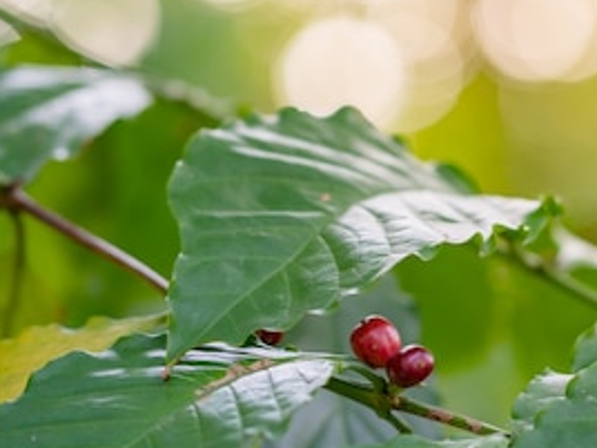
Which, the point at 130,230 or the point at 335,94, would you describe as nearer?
the point at 130,230

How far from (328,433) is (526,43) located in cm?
425

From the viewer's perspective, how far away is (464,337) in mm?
925

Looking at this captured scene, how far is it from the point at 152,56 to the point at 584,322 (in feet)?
6.60

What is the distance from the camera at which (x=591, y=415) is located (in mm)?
448

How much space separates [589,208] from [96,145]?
1.43 feet

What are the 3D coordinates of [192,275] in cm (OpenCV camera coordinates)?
(-4, 2, 50)

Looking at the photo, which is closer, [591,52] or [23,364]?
[23,364]

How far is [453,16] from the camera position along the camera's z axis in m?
4.62

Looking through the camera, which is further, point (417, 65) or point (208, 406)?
point (417, 65)

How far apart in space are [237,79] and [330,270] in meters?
2.41

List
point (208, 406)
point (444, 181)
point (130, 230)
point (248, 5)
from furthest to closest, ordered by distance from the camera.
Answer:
1. point (248, 5)
2. point (130, 230)
3. point (444, 181)
4. point (208, 406)

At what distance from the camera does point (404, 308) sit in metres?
0.73

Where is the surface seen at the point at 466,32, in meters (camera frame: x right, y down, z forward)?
(0.54, -0.61, 4.60)

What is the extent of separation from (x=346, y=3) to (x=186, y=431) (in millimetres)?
4025

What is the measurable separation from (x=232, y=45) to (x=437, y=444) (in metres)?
2.51

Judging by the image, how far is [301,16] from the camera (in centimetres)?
421

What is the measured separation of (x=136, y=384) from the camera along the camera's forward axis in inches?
19.2

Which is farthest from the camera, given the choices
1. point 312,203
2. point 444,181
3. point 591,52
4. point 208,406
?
point 591,52

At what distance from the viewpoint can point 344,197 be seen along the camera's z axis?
0.57m

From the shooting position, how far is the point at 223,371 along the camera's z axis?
494 mm

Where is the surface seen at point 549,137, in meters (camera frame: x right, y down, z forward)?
(0.76, -0.26, 4.38)

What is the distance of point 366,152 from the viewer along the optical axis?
24.8 inches
